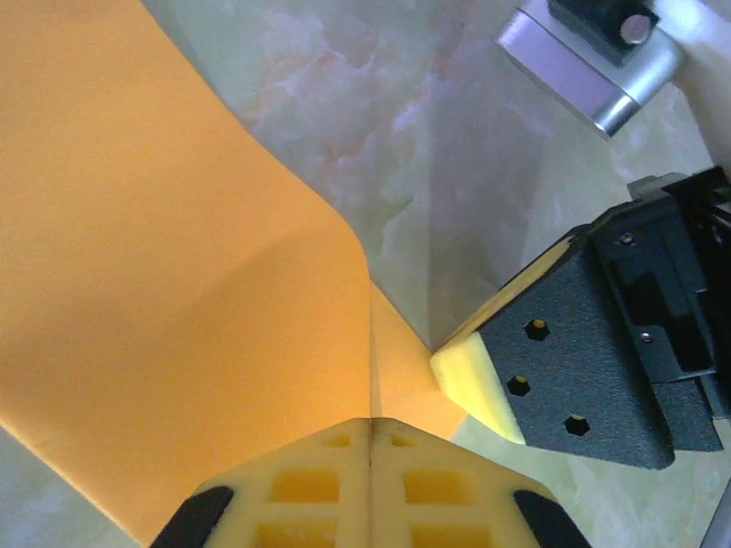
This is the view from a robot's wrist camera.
The point at 191,504 sits 61 mm from the camera.
In the comparison between the point at 536,91 and the point at 226,192, the closer to the camera is the point at 226,192.
Along the camera's viewing axis, the point at 225,73 is 143 mm out.
The distance from the camera to the point at 665,371 comes out to 109 mm.
The point at 543,293 has a depth from the camera of 113 mm.
Along the camera's viewing axis, the point at 556,179 is 210 mm out.
